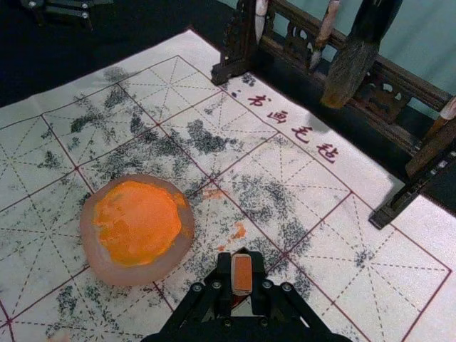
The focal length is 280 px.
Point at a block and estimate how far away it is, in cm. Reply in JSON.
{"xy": [242, 273], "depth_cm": 14.2}
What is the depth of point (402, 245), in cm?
24.7
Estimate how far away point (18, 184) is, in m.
0.27
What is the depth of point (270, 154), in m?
0.30
